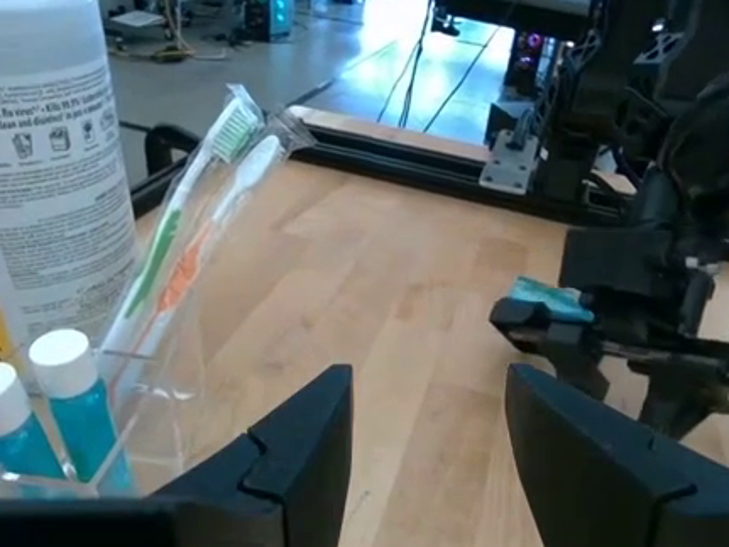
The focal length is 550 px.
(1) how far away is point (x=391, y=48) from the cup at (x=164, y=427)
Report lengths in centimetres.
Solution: Looks like 466 cm.
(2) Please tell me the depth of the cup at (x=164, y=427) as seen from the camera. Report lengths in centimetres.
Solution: I'd estimate 31 cm.
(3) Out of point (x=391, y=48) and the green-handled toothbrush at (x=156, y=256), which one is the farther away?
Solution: Farther: point (x=391, y=48)
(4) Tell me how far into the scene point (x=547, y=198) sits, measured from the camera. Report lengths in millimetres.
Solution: Looks like 572 mm.
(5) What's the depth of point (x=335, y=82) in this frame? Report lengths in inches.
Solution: 146 in or so.
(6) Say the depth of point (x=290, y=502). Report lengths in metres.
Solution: Point (x=290, y=502) sits about 0.06 m away.
